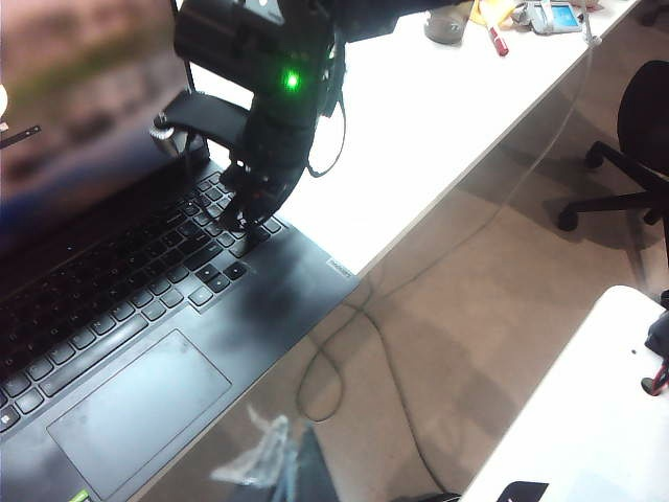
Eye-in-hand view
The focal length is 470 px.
At what distance from the camera does the spot at pixel (467,334) appear? Report lengths in centimeters. Tell me briefly. Answer: 133.8cm from the camera.
How far is the spot at pixel (524,56) to the spot at pixel (594,191)? Report lengths in centimeters. Tell me briefly. Answer: Estimated: 111.6cm.
Which one is deeper in the image, the spot at pixel (524,56) or the spot at pixel (287,149)? Answer in a sentence. Answer: The spot at pixel (524,56) is deeper.
How far away does the spot at pixel (141,265) sit from the point where this was shot? Report lengths in centimeters. Tell me briefly. Answer: Depth: 45.6cm.
Need depth of the spot at pixel (594,191) from the camera. Report lengths in centimeters. Answer in a sentence. Answer: I'd say 174.5cm.
Find the distance between the spot at pixel (85,253) and the camera. Report lengths in centimeters. Answer in a sentence. Answer: Its depth is about 45.6cm.
Estimate how far the spot at pixel (287,149) lies from the spot at pixel (467,334) in the physical scene. Report lengths in centimeters. Answer in a sentence. Answer: The distance is about 107.7cm.
the depth at the spot at pixel (75,82)? Report lengths in centimeters. Answer in a sentence. Answer: The spot at pixel (75,82) sits about 38.8cm away.
